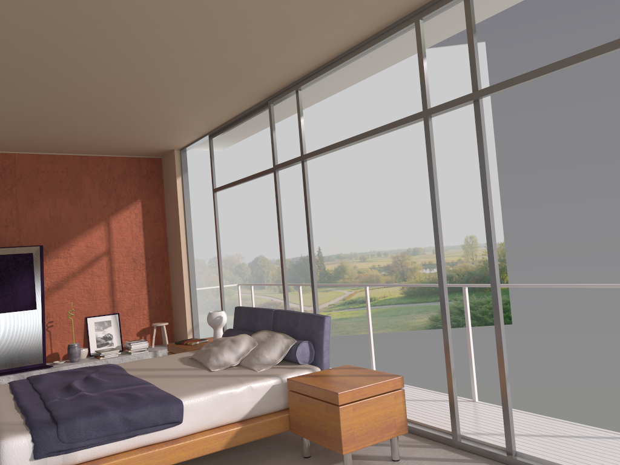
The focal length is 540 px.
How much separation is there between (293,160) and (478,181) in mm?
20201

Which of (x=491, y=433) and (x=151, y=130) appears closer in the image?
(x=491, y=433)

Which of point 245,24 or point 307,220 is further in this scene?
point 307,220

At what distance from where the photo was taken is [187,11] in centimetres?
364

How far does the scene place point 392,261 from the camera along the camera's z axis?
79.7ft

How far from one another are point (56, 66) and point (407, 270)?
828 inches

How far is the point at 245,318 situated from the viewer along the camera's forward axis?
548cm

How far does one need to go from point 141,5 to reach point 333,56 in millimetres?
1759

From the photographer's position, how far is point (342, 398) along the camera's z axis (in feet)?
11.1

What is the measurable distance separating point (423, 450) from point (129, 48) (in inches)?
147

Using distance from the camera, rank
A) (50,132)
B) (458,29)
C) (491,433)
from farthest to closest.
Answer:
1. (50,132)
2. (458,29)
3. (491,433)

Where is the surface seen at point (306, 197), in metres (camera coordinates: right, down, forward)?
(-0.04, -0.35, 5.31)

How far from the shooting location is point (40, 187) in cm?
743

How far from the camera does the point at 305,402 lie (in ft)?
12.1

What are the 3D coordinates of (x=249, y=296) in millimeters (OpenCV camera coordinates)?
(-2796, 2965, 24919)

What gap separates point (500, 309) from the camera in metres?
3.49

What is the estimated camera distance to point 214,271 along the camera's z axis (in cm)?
2514

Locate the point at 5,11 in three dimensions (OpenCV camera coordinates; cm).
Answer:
(-195, -142, 344)

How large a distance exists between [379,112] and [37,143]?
19355 millimetres

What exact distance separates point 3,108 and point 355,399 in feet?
14.9

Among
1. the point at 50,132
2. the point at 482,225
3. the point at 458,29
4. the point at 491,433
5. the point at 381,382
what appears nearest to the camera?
the point at 381,382

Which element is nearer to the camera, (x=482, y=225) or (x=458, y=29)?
(x=458, y=29)

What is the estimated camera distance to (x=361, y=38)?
4351mm
